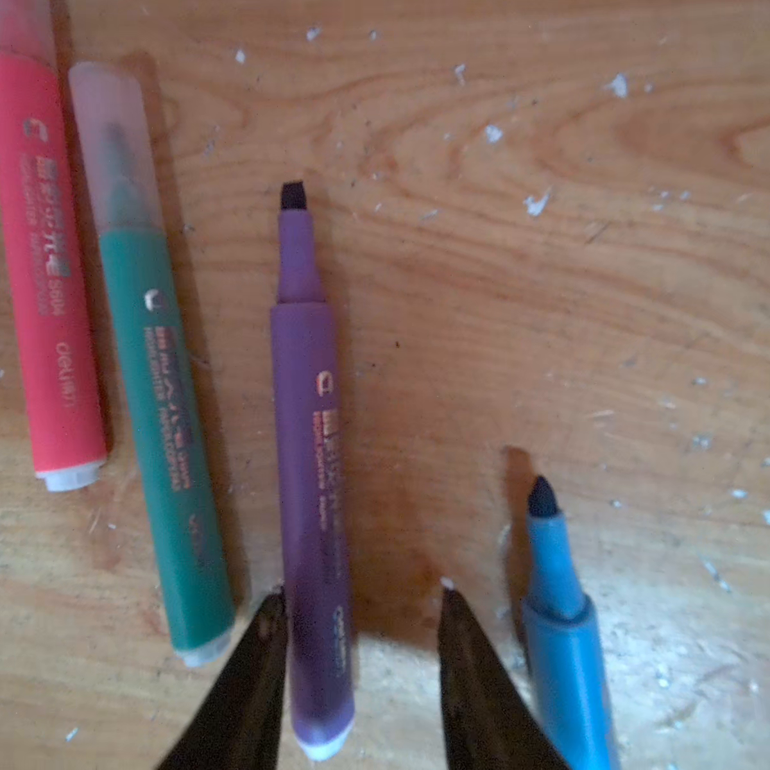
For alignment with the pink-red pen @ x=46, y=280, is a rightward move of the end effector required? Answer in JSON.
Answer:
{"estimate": false}
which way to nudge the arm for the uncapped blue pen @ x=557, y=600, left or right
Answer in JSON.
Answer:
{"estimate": "right"}
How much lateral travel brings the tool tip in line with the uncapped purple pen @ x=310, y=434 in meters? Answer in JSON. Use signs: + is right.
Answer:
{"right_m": -0.008}
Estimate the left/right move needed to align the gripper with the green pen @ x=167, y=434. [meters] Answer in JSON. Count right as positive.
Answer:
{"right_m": -0.044}
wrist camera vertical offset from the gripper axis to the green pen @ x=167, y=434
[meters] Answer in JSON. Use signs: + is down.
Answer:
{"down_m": -0.028}
